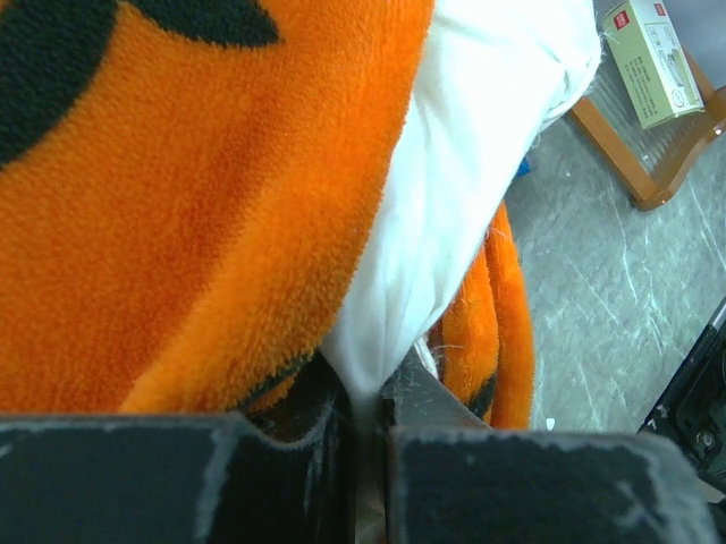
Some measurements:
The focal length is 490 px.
Prompt: Is the camera more than 4 cm away from the spot at [235, 363]? (yes/no)
Response: yes

Prompt: Is the camera more than 20 cm away from the spot at [574, 319]? (yes/no)
Response: yes

Prompt: Is the camera more than 100 cm away from the spot at [588, 187]? (yes/no)
Response: no

Prompt: Is the camera more than 3 cm away from the spot at [298, 261]? (yes/no)
Response: yes

Prompt: Is the camera more than 1 cm away from the spot at [556, 442]? (yes/no)
Response: yes

Prompt: Is the camera more than 1.7 cm away from the spot at [599, 486]? (yes/no)
Response: yes

